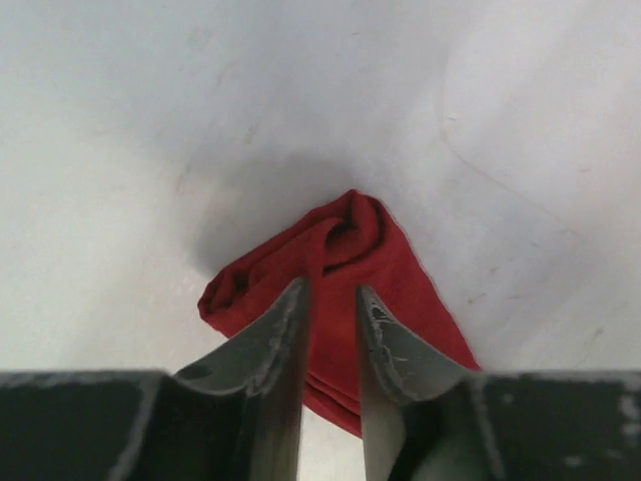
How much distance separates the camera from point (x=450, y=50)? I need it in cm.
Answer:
15.9 cm
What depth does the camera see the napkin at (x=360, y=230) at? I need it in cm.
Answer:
17.4 cm
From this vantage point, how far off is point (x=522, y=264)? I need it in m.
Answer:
0.243 m
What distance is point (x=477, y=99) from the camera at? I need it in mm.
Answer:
175 mm
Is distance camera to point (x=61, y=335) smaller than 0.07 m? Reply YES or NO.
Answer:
NO
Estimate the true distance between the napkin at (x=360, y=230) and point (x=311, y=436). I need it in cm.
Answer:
15.2 cm
